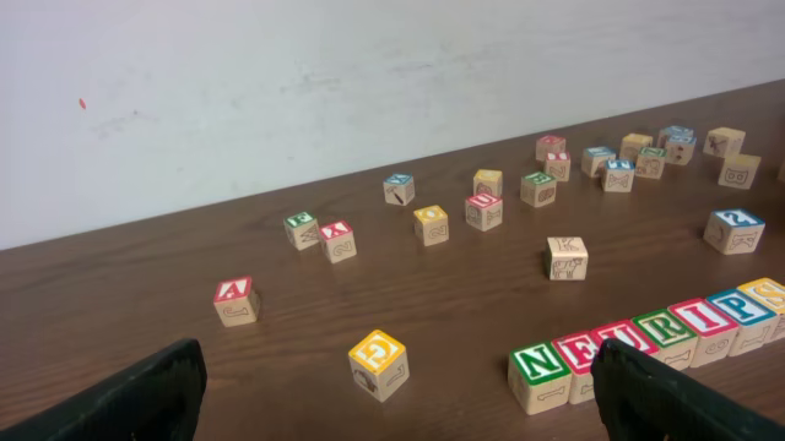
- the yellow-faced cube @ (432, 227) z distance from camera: 42.3 centimetres
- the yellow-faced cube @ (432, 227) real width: 3.6 centimetres
